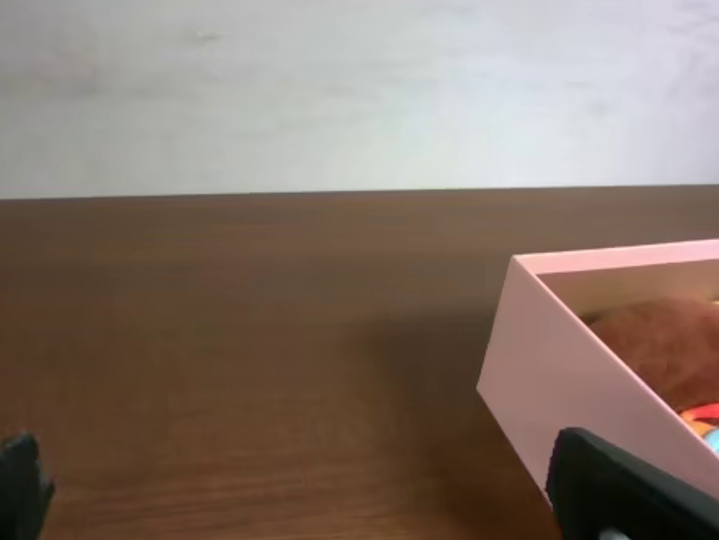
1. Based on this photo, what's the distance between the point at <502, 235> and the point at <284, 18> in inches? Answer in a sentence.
The 3D distance between the point at <502, 235> and the point at <284, 18> comes to 12 inches.
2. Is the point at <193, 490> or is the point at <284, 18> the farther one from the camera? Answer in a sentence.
Checking the point at <193, 490> against the point at <284, 18>, the farther from the camera turns out to be the point at <284, 18>.
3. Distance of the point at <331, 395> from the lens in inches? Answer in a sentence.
The range from the camera to the point at <331, 395> is 14 inches.
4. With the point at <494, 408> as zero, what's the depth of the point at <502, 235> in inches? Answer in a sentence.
The depth gap between the point at <494, 408> and the farther point at <502, 235> is 9 inches.
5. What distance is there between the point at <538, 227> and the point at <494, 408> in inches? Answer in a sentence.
In the real scene, the point at <538, 227> and the point at <494, 408> are separated by 11 inches, point to point.
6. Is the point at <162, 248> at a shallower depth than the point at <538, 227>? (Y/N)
Y.
